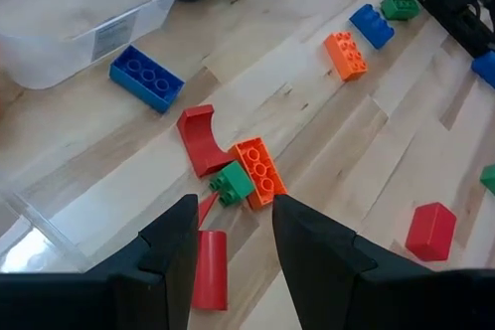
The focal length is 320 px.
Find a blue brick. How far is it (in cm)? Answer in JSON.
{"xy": [490, 67], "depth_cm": 56.0}
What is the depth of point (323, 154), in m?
0.380
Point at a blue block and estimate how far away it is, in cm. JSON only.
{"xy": [136, 72], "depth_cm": 31.0}
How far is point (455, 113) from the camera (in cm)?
50.5
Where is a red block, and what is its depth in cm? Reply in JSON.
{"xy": [427, 244], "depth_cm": 34.9}
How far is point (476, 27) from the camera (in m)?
0.588
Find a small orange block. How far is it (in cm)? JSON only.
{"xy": [351, 66], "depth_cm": 42.6}
